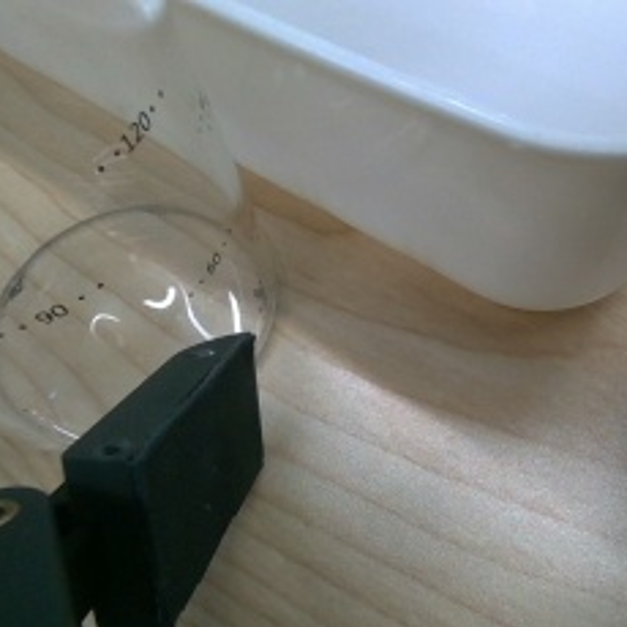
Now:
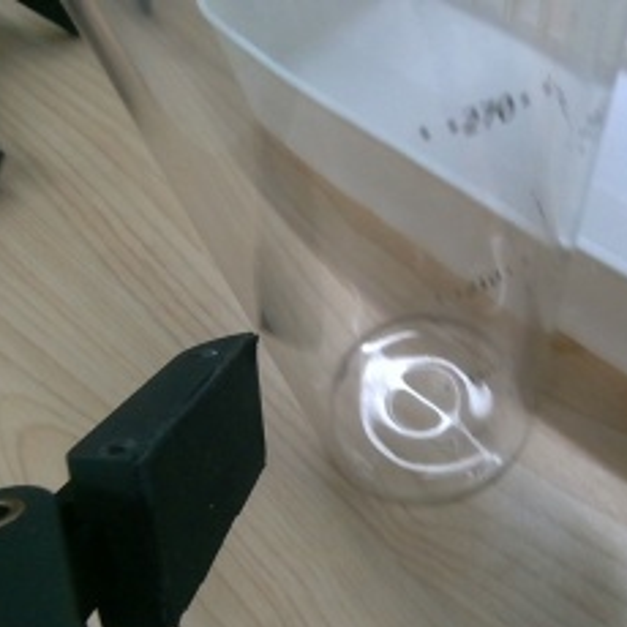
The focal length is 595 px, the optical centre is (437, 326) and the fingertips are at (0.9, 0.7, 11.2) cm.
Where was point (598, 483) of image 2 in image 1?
[363, 403]
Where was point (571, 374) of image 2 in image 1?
[336, 264]
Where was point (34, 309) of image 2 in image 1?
out of view
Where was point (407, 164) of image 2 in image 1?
out of view
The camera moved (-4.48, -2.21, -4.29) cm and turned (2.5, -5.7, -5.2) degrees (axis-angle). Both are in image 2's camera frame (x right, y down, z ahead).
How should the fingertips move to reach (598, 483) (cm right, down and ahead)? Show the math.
Same point in image 1: (363, 403)
Lens distortion: small
Without the rotation = (363, 403) rotated by (-2.5, 5.7, 5.2) degrees = (414, 424)
Parallax in x = 414 − 598 = -184 px
Pixels from centre = 414 − 437 = -23 px
Depth = (focal length × move right − pixels from centre × move ahead) ÷ parallax = (595 × (-4.48) − (-23) × (-4.29)) ÷ (-184) = (-2665.6 − 98.67) ÷ (-184) = -2764.27 ÷ (-184) = 15.0 cm
Right of the camera = (x − centre x) × depth ÷ focal length = (598 − 437) × 15.0 ÷ 595 = 4.1 cm
Down from the camera = (y − centre y) × depth ÷ focal length = (483 − 326) × 15.0 ÷ 595 = 4.0 cm
Offset = (right, down, depth) − fingertips = (4.1, 4.0, 15.0) − (0.9, 0.7, 11.2) = (3.2, 3.3, 3.8) cm
Between the fingers? no
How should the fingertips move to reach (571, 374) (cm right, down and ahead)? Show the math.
Same point in image 1: (336, 264)
Lens distortion: small
Without the rotation = (336, 264) rotated by (-2.5, 5.7, 5.2) degrees = (401, 285)
Parallax in x = 401 − 571 = -170 px
Pixels from centre = 401 − 437 = -36 px
Depth = (focal length × move right − pixels from centre × move ahead) ÷ parallax = (595 × (-4.48) − (-36) × (-4.29)) ÷ (-170) = (-2665.6 − 154.44) ÷ (-170) = -2820.04 ÷ (-170) = 16.6 cm
Right of the camera = (x − centre x) × depth ÷ focal length = (571 − 437) × 16.6 ÷ 595 = 3.7 cm
Down from the camera = (y − centre y) × depth ÷ focal length = (374 − 326) × 16.6 ÷ 595 = 1.3 cm
Offset = (right, down, depth) − fingertips = (3.7, 1.3, 16.6) − (0.9, 0.7, 11.2) = (2.8, 0.6, 5.4) cm
Between the fingers? no
